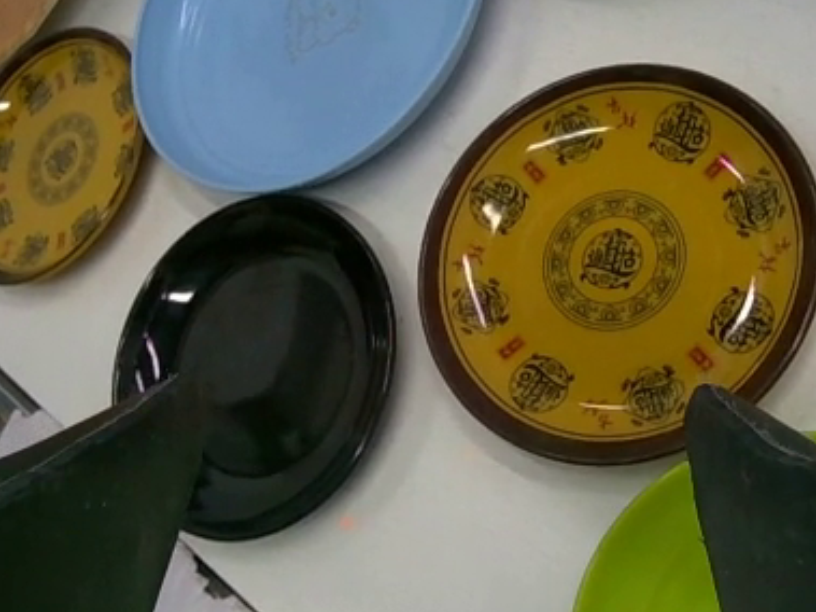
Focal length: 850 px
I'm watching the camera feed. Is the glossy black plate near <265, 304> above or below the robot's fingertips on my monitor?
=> In the image, the glossy black plate near <265, 304> is above the robot's fingertips.
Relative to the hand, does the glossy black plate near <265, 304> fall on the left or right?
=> Easy: left.
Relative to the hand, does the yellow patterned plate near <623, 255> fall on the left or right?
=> Easy: right.
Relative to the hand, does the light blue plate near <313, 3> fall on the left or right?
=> Easy: left.
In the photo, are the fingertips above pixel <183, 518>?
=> Yes.
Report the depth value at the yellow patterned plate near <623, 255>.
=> It's roughly 12.5 inches from the lens.
